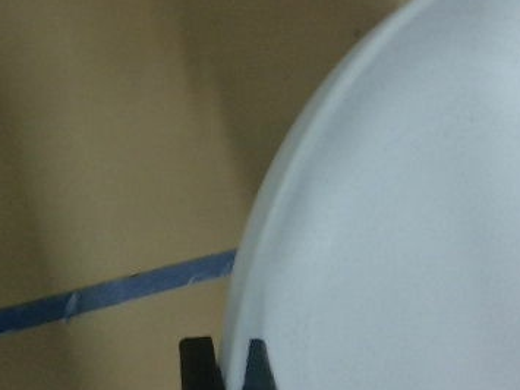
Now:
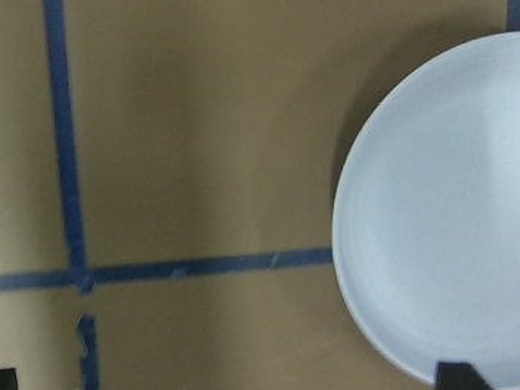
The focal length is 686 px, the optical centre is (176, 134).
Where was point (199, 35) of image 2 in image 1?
out of view
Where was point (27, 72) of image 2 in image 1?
out of view
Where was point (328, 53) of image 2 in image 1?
out of view
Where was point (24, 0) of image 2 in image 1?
out of view
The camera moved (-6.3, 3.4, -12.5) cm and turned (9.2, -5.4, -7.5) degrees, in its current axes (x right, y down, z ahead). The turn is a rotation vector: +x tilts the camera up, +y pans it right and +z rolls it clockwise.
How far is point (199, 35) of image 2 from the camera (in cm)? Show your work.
In image 1: out of view, so can't triangulate
Depth by eye: about 36.0 cm
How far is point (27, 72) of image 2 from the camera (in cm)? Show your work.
In image 1: out of view, so can't triangulate
Depth by eye: about 35.4 cm
